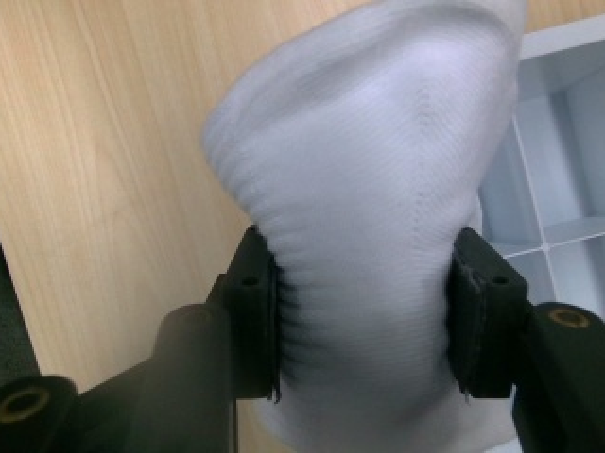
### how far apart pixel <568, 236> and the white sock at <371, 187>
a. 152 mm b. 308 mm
a

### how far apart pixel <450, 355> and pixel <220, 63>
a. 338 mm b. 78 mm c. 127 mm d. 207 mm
d

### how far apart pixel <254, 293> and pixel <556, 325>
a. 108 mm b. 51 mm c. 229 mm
b

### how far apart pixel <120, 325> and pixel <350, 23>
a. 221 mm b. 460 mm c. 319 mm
a

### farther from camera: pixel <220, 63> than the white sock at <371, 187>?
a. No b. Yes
b

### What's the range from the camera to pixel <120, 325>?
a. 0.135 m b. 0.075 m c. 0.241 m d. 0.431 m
c

